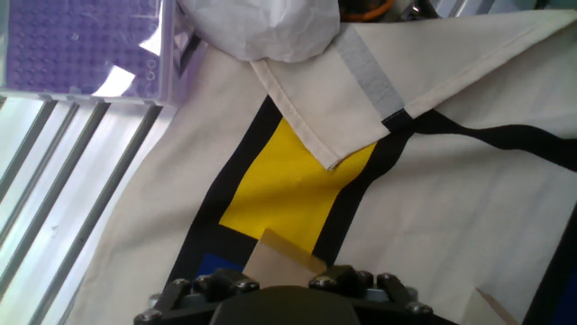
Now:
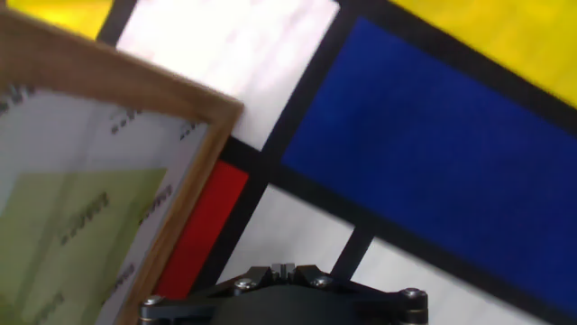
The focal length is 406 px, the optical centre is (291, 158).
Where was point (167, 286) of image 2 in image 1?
out of view
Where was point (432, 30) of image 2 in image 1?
out of view
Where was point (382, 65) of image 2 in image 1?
out of view
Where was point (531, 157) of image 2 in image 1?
out of view
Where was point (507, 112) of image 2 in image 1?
out of view
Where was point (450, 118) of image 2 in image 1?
out of view
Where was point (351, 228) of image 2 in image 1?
out of view
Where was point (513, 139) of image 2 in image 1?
out of view
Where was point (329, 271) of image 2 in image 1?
out of view
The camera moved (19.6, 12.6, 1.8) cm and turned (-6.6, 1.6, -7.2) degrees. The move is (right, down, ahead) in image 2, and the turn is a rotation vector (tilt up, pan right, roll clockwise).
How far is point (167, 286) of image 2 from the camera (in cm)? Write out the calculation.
Match in image 1: out of view, so can't triangulate
Depth ≈ 41.2 cm
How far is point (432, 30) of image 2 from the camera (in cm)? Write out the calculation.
Match in image 1: out of view, so can't triangulate
Depth ≈ 38.3 cm
